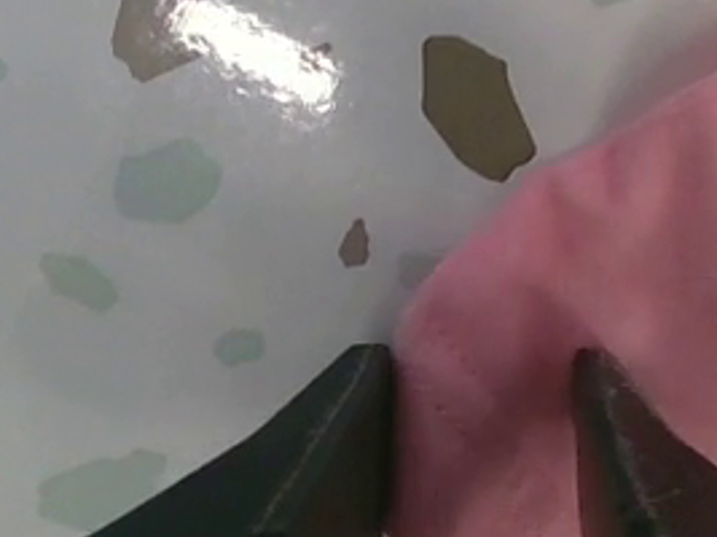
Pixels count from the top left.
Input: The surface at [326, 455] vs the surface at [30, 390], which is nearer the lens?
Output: the surface at [326, 455]
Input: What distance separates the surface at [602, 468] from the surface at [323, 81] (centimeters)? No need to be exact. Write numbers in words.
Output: six centimetres
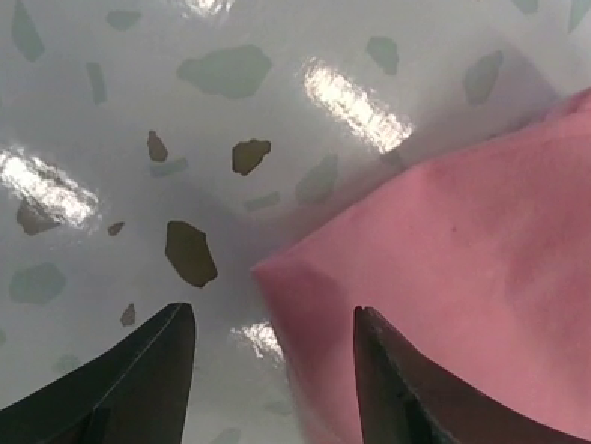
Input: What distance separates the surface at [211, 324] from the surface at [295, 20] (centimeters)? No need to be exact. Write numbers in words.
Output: nine centimetres
